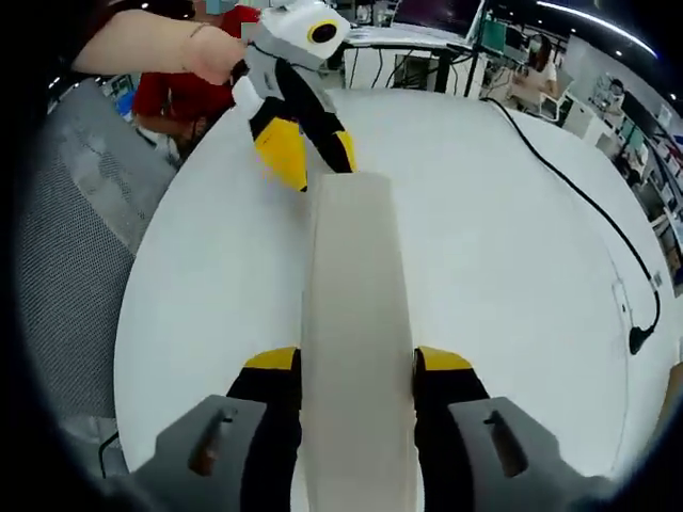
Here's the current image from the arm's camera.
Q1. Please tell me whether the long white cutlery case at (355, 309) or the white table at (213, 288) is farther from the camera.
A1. The white table.

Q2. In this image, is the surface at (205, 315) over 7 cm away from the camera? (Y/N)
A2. Y.

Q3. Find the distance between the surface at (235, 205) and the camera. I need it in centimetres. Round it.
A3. 20 cm.

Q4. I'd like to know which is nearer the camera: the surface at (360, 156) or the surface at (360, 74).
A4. The surface at (360, 156).

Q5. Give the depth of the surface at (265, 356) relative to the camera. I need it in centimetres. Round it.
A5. 9 cm.

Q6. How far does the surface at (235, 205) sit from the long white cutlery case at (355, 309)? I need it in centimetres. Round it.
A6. 17 cm.

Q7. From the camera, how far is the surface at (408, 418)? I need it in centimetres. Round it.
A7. 8 cm.

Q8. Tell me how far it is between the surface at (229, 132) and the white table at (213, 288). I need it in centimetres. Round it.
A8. 28 cm.

